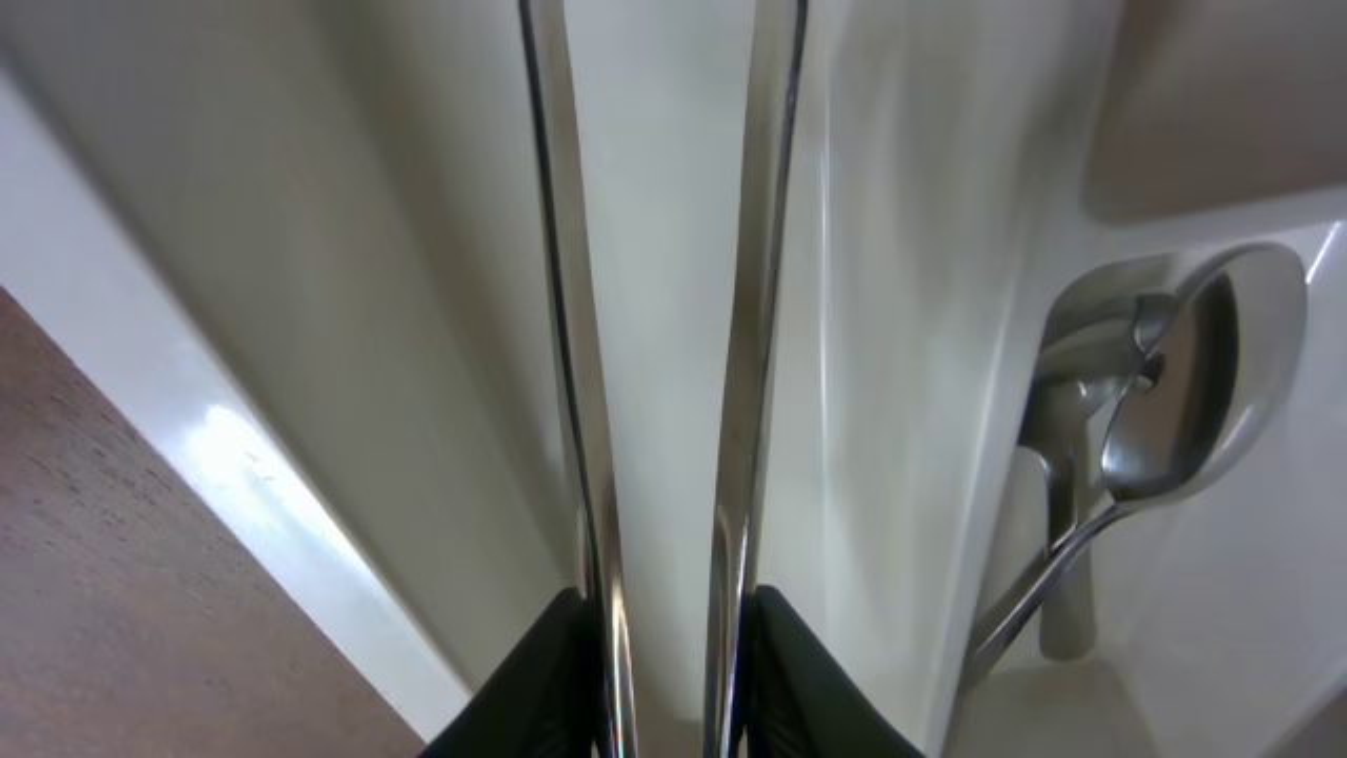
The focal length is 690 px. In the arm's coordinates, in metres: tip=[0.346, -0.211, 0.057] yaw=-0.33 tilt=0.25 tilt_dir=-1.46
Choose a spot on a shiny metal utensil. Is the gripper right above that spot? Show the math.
Shiny metal utensil: pixel (1209, 388)
Spot straight below the gripper: (639, 347)
Gap right in the image ≈ 0.130 m
Gap up in the image ≈ -0.013 m
Image right, in the arm's axes = (cos(yaw), sin(yaw)) = (cos(-0.33), sin(-0.33)) = (0.946, -0.324)
Image up, in the arm's axes = (-sin(yaw), cos(yaw)) = (0.324, 0.946)
Move = gap right × image right + gap up × image up = 0.130 × (0.946, -0.324) + (-0.013) × (0.324, 0.946) = (0.119, -0.054) m
Target = tip + move = (0.346, -0.211) + (0.119, -0.054) = (0.465, -0.265) m
Length of the move = √(0.119² + (-0.054)²) = 0.131 m
Lined up (within 0.02 m)? 0.131 ≥ 0.02, so no
